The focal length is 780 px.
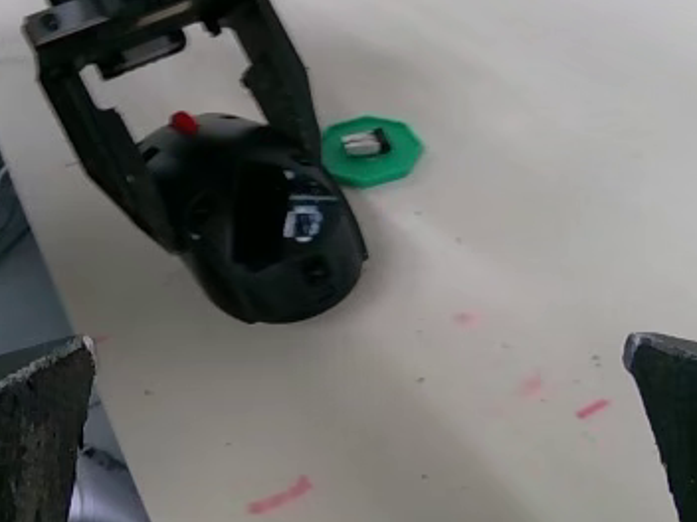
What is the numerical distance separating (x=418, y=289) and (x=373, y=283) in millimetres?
17

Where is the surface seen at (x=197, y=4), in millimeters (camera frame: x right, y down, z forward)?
(-53, -89, 269)

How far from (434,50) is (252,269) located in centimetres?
20.2

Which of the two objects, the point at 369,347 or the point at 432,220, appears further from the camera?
the point at 432,220

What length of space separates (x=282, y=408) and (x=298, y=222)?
61 millimetres

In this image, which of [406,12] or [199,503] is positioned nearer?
[199,503]

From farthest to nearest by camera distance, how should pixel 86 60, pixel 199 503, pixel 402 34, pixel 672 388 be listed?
pixel 402 34
pixel 86 60
pixel 199 503
pixel 672 388

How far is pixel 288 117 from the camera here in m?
0.281

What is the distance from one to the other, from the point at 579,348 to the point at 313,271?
89mm

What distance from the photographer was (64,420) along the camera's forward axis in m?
0.084

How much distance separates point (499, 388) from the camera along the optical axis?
0.244m

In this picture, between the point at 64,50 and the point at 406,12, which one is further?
the point at 406,12

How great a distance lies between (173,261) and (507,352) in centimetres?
13.1

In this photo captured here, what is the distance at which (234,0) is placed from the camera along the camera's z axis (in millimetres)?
279

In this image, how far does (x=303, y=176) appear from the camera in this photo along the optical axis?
262 millimetres

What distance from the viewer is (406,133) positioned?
34.2 centimetres

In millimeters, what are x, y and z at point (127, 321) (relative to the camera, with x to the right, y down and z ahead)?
(-81, 22, 276)

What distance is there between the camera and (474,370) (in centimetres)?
24.9

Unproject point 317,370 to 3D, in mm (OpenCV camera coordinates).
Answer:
(-11, 36, 253)

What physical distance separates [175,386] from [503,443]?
0.107m

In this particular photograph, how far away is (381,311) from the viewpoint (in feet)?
0.889

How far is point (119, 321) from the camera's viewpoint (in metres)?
0.276

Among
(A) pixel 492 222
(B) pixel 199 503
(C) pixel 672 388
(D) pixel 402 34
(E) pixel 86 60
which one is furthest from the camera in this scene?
(D) pixel 402 34
